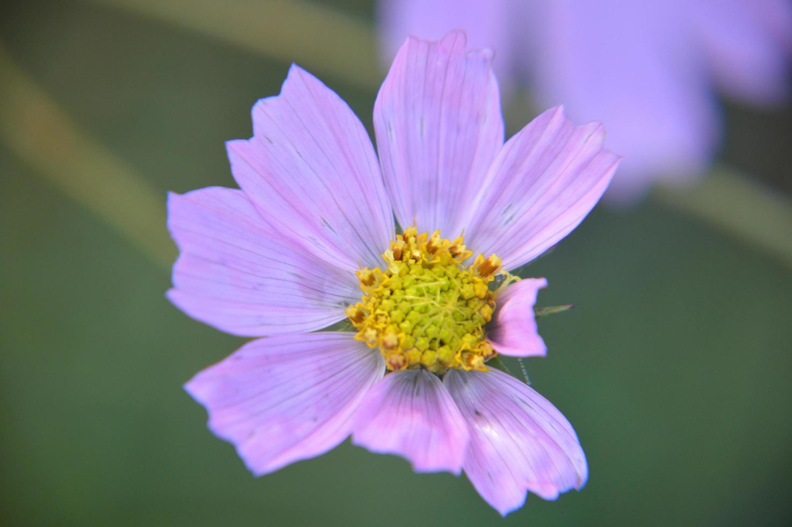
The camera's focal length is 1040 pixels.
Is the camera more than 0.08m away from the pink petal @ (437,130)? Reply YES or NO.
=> YES
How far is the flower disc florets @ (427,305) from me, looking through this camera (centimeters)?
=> 11.4cm
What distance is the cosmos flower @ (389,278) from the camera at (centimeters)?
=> 11.7cm
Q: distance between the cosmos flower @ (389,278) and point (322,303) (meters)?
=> 0.008m
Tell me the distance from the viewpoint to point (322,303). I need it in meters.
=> 0.115m
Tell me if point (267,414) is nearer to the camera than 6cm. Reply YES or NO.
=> NO
